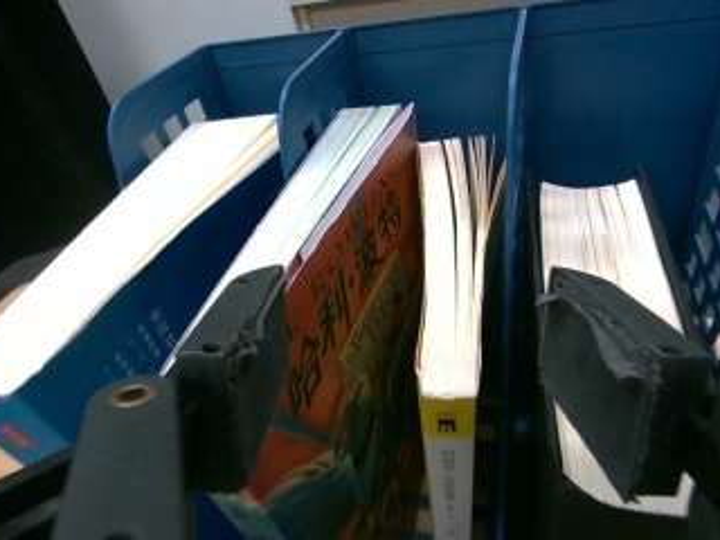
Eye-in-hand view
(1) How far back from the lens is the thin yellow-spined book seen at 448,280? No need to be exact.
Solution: 15 cm
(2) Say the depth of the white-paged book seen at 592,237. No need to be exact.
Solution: 18 cm
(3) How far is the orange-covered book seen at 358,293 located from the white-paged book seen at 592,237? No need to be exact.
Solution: 9 cm
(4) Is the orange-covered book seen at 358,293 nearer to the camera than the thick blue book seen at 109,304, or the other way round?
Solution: the thick blue book
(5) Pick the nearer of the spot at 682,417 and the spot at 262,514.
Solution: the spot at 682,417
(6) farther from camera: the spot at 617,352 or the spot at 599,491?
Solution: the spot at 599,491
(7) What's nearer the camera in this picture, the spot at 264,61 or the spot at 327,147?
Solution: the spot at 327,147
